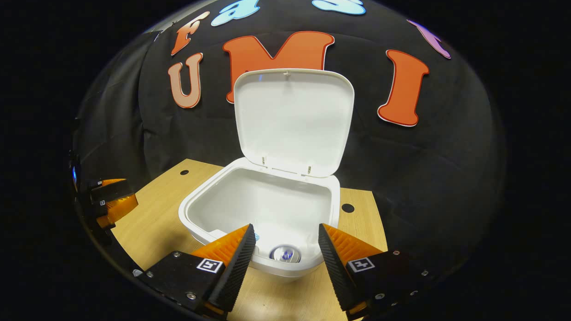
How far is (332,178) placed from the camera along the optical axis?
0.250 metres

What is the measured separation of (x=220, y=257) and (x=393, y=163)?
59.4cm

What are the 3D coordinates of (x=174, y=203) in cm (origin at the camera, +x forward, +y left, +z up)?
(48.0, 48.4, -20.6)

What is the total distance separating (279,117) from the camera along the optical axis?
22.4 centimetres

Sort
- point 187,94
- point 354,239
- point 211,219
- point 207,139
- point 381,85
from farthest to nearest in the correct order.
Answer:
point 207,139, point 187,94, point 381,85, point 211,219, point 354,239

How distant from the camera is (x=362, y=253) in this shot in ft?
0.246

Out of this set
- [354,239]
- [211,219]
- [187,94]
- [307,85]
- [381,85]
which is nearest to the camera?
[354,239]

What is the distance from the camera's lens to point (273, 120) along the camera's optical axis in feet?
0.751

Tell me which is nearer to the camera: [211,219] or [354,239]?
[354,239]

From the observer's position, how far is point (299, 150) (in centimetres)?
24.4

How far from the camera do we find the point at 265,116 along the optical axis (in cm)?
22.8

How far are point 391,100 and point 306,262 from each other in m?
0.475

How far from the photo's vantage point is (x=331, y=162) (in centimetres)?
23.3

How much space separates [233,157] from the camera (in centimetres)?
66.8

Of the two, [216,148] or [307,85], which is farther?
[216,148]

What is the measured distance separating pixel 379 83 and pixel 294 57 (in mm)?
251

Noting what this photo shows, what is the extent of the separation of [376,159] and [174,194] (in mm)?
884

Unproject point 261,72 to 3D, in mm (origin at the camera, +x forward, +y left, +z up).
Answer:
(182, 36, 151)

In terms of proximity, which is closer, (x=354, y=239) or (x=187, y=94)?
(x=354, y=239)

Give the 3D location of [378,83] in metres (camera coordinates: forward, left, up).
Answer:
(0.297, -0.262, 0.250)

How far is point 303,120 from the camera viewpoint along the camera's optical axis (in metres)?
0.214

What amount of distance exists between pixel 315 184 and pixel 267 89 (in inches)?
7.58

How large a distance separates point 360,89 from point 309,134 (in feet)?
0.907
